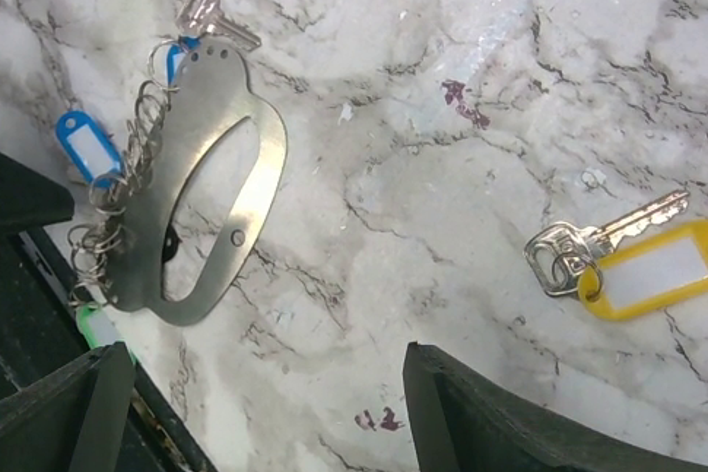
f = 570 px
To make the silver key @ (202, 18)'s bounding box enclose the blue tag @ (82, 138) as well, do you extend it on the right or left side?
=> left
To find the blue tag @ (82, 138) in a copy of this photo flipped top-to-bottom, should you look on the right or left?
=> left
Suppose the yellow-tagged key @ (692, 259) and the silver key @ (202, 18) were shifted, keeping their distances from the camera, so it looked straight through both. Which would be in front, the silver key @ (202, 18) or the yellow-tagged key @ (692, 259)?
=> the yellow-tagged key
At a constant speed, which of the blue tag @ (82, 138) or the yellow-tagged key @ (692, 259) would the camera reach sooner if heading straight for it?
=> the yellow-tagged key
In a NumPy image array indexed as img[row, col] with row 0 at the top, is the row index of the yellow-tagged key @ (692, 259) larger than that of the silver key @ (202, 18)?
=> yes
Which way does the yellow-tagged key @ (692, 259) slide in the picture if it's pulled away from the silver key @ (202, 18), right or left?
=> right
